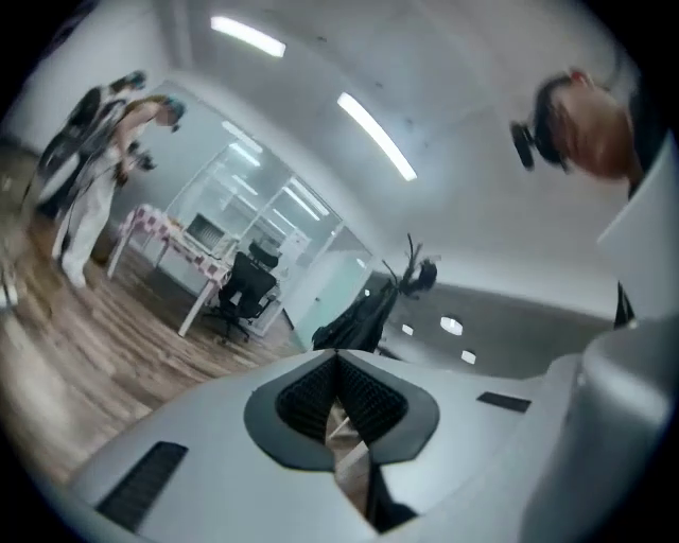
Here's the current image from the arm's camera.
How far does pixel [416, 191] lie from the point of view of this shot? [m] About 2.538 metres from the camera.
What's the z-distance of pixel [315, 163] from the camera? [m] 2.407 metres, roughly.
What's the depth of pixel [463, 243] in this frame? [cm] That's 215.0 centimetres.
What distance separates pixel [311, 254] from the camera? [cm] It's about 260.2 centimetres away.
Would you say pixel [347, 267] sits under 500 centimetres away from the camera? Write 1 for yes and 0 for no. 1
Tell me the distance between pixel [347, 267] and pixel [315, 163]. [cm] Estimated: 194.9 centimetres.
